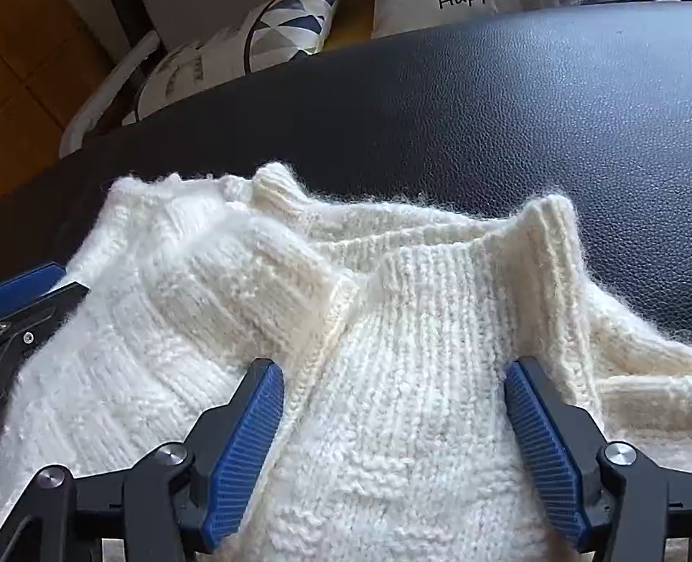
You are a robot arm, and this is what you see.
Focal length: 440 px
(1) The spot at pixel (x=591, y=514) is how far from the camera? Tell me briefly.
Solution: 0.062 m from the camera.
(2) I'd like to know which is nearer the camera: the spot at pixel (x=235, y=311) or the spot at pixel (x=139, y=27). Tell me briefly.
Solution: The spot at pixel (x=235, y=311) is closer.
(3) Report the depth value at the spot at pixel (x=351, y=277). Tell me briefly.
Solution: The spot at pixel (x=351, y=277) sits about 0.148 m away.
(4) Can you measure the spot at pixel (x=139, y=27) to the spot at pixel (x=642, y=472)? Tell me briefly.
Solution: Looks like 1.421 m.
